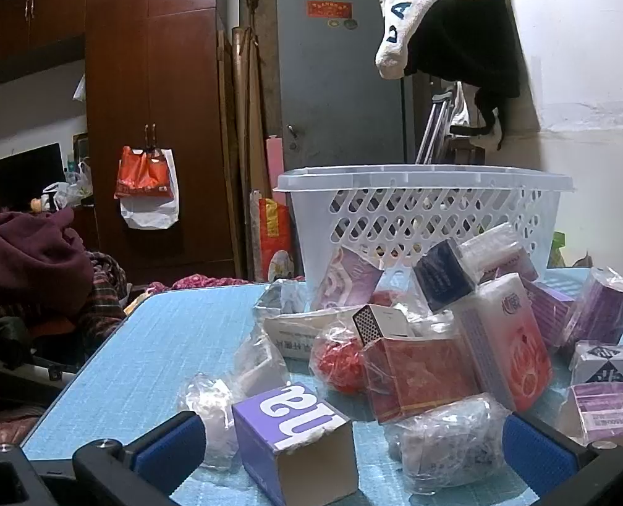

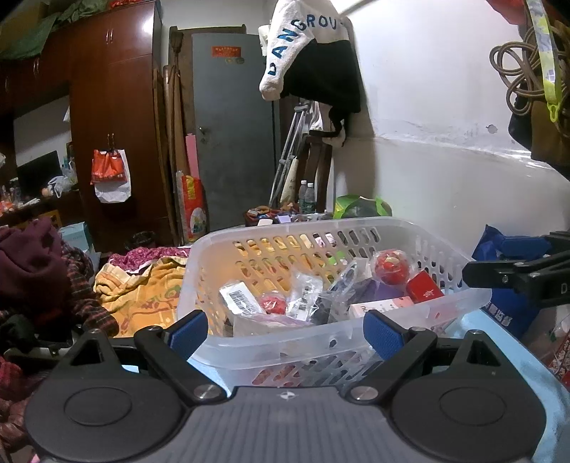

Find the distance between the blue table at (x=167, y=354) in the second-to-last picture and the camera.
~0.363 metres

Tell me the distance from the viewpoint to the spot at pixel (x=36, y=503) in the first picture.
~0.062 metres

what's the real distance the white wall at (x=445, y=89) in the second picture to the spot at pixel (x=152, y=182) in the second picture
~2.088 metres

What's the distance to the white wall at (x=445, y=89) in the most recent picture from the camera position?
~0.633 metres

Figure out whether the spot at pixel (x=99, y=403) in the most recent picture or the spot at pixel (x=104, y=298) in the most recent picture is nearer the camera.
the spot at pixel (x=99, y=403) in the most recent picture

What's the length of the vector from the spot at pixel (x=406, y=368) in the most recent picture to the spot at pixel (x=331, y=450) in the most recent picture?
~0.039 metres

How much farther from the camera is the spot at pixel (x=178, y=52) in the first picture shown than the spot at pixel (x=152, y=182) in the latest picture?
0.348 metres

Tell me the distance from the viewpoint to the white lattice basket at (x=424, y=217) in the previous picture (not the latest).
~0.402 metres

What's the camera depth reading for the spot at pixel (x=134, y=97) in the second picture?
~1.590 metres

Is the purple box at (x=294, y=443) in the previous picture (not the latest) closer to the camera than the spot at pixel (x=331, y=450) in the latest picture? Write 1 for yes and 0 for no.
0

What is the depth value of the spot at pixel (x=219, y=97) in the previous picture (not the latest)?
~2.375 metres

